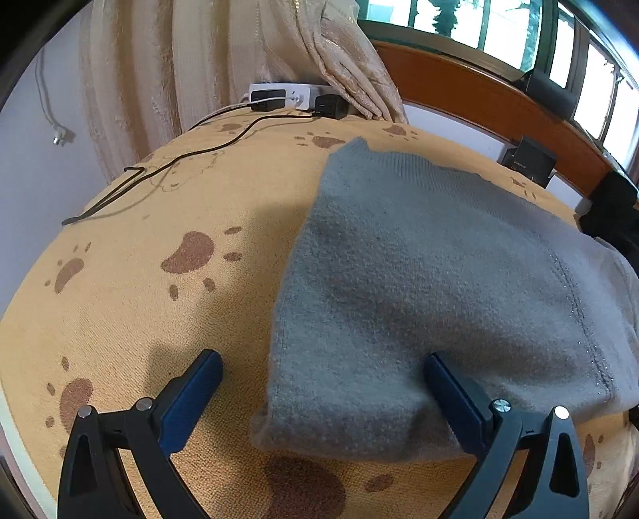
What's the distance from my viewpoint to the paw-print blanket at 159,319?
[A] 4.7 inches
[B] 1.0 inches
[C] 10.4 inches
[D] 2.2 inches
[A]
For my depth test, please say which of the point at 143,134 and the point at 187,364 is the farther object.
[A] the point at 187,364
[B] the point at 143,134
[B]
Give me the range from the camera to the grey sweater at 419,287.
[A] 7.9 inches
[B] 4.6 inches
[B]
